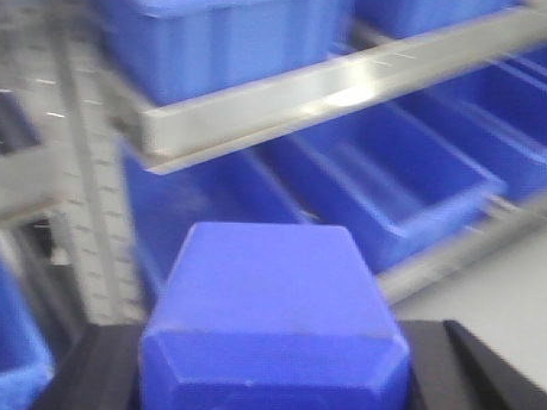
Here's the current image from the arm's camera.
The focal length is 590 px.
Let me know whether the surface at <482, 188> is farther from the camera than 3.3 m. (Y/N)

N.

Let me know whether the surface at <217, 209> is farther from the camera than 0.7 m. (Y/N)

Y.

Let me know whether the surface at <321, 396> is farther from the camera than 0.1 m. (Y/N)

N.

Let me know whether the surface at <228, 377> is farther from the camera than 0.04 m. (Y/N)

Y.

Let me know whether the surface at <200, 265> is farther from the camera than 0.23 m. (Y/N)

N.

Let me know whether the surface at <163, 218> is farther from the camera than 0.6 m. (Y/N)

Y.

